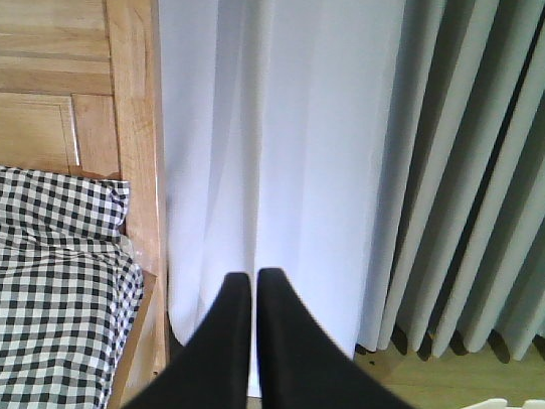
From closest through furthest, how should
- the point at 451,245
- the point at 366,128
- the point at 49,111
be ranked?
1. the point at 49,111
2. the point at 366,128
3. the point at 451,245

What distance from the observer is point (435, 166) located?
1.044 metres

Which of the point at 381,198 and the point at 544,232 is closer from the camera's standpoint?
the point at 381,198

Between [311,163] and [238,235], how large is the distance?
197 mm

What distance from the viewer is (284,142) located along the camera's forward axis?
34.58 inches

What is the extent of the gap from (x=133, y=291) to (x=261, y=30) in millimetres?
460

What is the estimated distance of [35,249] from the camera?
2.391 feet

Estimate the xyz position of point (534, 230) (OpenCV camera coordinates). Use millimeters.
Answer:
(585, 56, 1158)

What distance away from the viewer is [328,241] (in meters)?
0.991

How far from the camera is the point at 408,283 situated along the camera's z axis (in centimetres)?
127.2

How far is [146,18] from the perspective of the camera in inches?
27.31

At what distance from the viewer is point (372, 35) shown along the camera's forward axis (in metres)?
0.821

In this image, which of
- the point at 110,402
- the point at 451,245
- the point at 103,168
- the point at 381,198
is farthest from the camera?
the point at 451,245

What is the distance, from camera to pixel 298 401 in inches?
2.71

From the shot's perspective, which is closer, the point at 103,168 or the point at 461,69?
the point at 103,168

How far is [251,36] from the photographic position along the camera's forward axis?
798mm

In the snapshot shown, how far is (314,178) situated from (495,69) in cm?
40.8

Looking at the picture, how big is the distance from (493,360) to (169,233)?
3.130 ft

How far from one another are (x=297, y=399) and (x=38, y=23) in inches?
30.32

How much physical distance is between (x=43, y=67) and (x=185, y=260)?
1.449ft

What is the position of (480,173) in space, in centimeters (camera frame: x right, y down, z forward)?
(42.7, -6.4, 105.3)

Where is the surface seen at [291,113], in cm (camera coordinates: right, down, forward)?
(3.3, -15.9, 86.4)

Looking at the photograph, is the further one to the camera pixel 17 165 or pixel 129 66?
pixel 17 165
